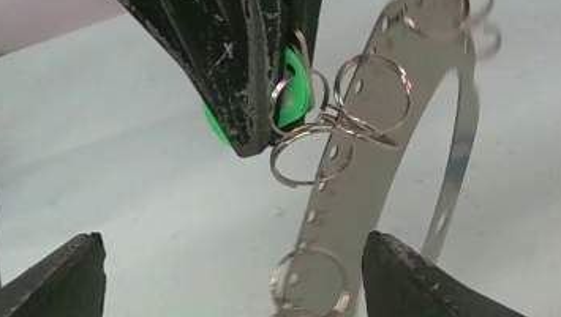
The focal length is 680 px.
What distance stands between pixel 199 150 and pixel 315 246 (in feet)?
1.12

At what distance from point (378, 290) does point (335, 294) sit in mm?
62

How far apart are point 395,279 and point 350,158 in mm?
72

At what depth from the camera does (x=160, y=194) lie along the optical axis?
494 millimetres

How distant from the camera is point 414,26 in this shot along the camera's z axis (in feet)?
0.62

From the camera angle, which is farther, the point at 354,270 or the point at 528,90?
the point at 528,90

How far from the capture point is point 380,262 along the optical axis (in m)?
0.13

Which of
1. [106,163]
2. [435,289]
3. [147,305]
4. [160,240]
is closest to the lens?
[435,289]

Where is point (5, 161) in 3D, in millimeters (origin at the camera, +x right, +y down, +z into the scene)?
(-229, 3, 550)

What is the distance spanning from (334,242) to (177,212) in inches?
11.83

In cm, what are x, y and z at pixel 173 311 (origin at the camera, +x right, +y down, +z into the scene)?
(-6.7, 9.5, 41.7)

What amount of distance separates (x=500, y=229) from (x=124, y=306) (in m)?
0.24

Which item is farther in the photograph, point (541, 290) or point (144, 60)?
point (144, 60)

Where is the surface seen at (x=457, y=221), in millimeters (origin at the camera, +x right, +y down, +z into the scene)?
(112, 40, 440)

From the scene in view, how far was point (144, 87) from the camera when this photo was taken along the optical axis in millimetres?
595

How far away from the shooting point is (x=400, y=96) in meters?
0.19

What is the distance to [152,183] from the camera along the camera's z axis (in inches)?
19.88

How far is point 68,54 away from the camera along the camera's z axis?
65.7 cm

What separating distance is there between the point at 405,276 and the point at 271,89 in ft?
0.21

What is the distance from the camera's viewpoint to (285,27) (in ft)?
0.52

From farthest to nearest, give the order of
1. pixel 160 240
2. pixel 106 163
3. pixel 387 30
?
pixel 106 163, pixel 160 240, pixel 387 30

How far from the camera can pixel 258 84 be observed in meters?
0.16
